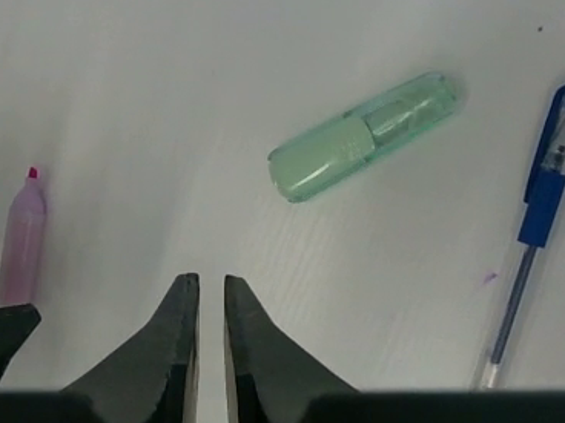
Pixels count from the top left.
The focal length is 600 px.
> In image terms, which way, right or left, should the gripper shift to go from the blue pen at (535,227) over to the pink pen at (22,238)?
Left
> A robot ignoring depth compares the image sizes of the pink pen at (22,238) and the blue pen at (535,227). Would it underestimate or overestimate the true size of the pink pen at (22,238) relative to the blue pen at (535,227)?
Underestimate
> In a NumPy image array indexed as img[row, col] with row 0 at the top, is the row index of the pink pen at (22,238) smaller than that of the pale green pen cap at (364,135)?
No
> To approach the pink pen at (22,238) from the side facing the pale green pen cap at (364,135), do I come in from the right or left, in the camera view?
Right
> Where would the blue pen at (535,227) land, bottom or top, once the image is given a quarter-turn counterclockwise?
Top
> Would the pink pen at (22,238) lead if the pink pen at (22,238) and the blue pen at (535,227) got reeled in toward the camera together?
No
